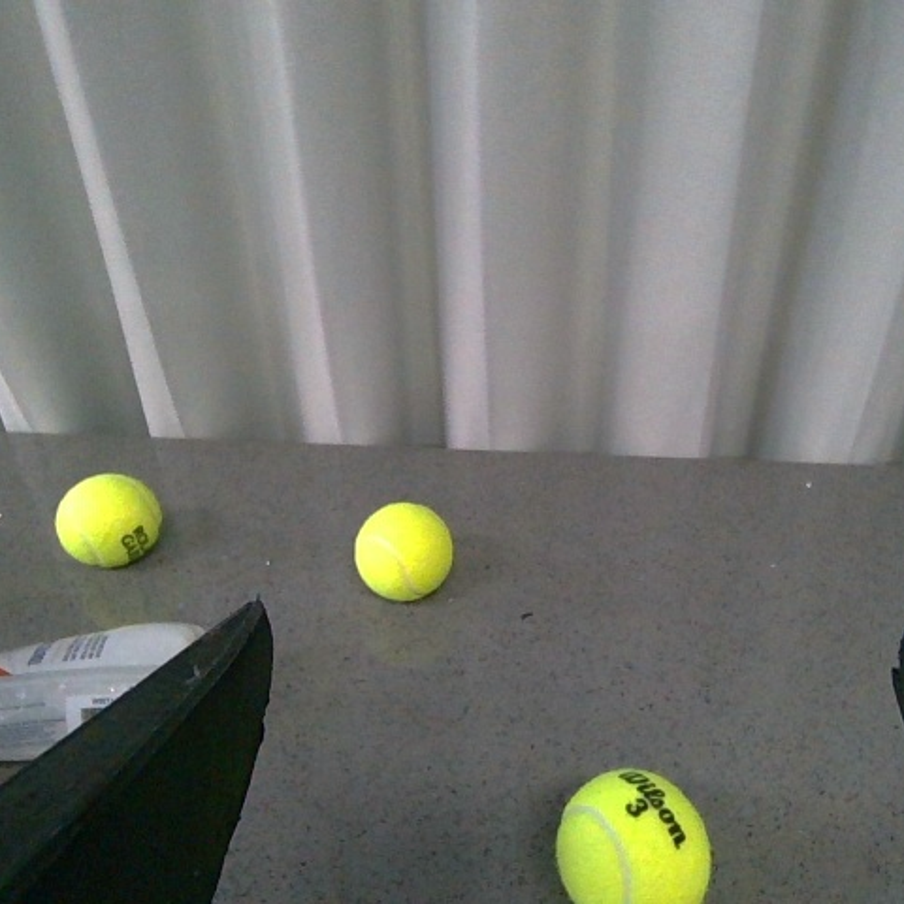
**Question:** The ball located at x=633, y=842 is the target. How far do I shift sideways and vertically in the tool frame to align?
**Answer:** 4.2 cm right and 21.8 cm down

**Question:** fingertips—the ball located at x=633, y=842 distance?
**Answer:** About 24.7 cm

